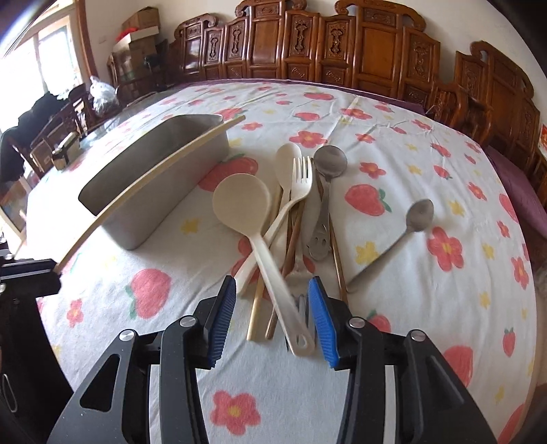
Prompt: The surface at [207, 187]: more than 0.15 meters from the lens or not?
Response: Yes.

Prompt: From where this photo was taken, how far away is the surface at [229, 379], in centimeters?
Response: Roughly 11.5 centimeters from the viewpoint.

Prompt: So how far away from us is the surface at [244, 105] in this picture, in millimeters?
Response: The camera is 420 millimeters from the surface at [244, 105].

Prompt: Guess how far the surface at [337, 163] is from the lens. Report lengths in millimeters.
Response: 235 millimeters, roughly.

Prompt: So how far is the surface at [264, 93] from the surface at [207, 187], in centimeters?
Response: About 40.9 centimeters, straight-line.

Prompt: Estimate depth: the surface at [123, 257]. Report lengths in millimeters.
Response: That's 182 millimeters.

